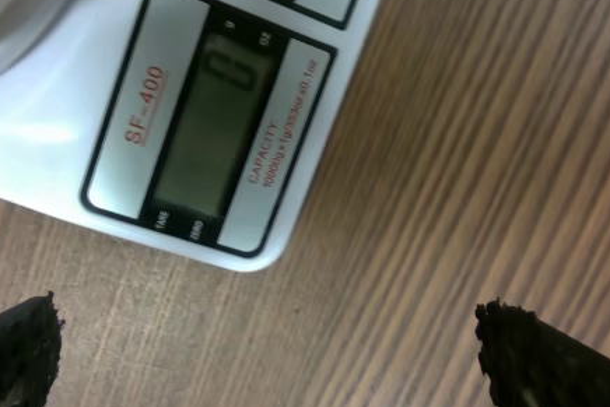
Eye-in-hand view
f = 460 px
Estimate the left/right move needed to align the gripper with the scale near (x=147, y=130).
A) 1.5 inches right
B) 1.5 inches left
B
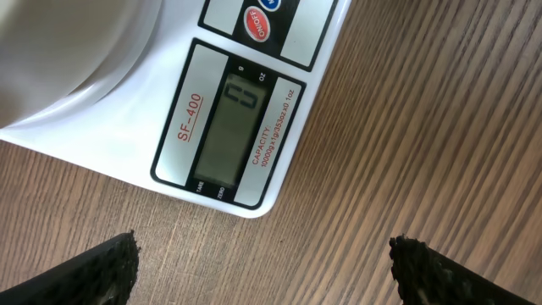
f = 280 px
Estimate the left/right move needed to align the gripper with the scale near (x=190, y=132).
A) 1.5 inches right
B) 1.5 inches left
B
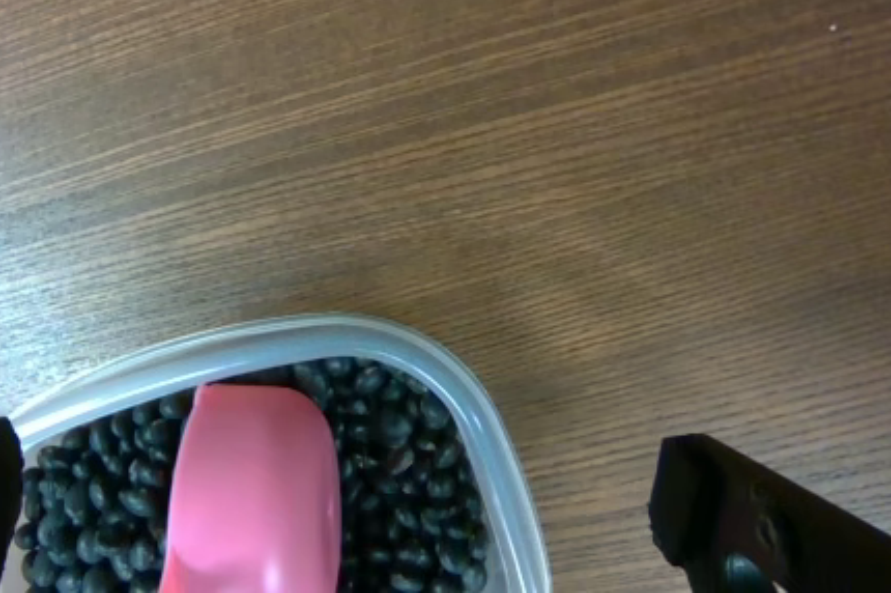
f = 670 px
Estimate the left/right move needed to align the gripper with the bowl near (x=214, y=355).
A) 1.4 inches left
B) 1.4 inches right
A
